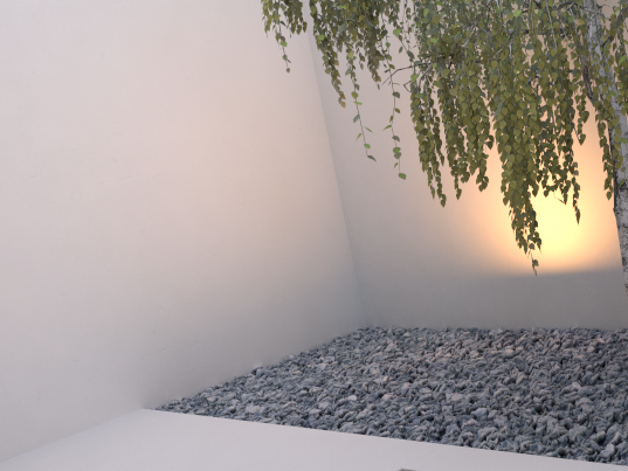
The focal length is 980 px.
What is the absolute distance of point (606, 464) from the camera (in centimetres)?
282

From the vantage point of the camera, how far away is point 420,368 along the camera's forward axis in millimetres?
4620

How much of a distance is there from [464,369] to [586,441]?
1282 millimetres

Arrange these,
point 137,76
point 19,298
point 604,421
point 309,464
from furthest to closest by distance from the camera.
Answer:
point 137,76 > point 19,298 > point 309,464 > point 604,421

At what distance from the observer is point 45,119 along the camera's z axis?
4842 mm

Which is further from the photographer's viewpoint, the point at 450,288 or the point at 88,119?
the point at 450,288

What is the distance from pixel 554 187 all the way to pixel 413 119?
606 millimetres

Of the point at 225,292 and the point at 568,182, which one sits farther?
the point at 225,292

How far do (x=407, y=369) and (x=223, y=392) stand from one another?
981 mm

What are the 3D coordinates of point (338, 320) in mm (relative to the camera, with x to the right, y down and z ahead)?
(162, 502, 5820)

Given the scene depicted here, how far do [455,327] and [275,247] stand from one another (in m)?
1.10

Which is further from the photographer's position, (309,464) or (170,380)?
(170,380)

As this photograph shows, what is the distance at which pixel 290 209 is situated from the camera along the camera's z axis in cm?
565

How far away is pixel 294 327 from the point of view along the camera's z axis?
18.5 feet

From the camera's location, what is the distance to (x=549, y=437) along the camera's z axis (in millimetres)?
3259

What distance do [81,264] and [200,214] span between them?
0.69 metres

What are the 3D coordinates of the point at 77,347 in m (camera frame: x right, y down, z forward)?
(-1.08, 0.53, 4.87)

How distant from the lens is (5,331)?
468 centimetres

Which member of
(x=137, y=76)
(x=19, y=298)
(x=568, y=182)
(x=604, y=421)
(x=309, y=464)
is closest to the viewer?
(x=568, y=182)

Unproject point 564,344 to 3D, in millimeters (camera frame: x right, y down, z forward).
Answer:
(1159, 503, 4413)

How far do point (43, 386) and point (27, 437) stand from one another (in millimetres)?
236

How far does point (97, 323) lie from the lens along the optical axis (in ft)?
16.2

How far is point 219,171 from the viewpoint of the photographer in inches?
212
